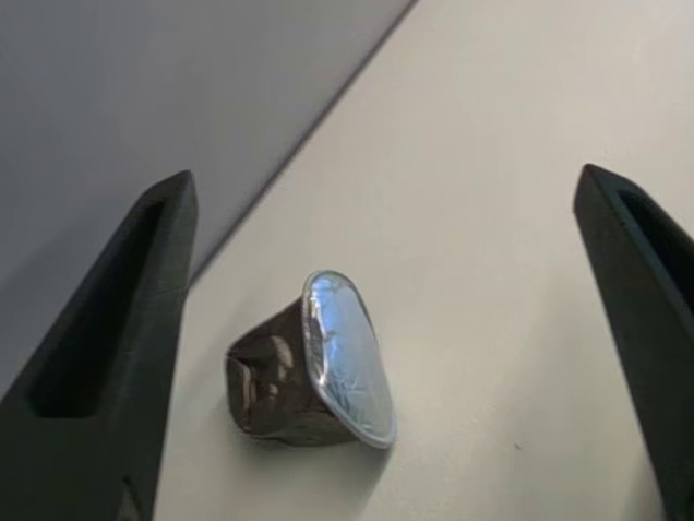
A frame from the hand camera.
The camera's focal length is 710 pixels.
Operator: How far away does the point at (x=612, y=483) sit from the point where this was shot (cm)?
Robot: 15.2 cm
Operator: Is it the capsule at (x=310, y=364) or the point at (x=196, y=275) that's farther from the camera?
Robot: The point at (x=196, y=275)
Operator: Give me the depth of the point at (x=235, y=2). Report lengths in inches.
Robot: 6.1 in
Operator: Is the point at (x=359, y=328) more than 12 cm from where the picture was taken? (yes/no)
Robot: Yes
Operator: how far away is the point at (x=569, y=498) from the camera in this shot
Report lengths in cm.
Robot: 15.1 cm
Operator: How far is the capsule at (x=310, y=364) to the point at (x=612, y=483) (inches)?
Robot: 2.7 in
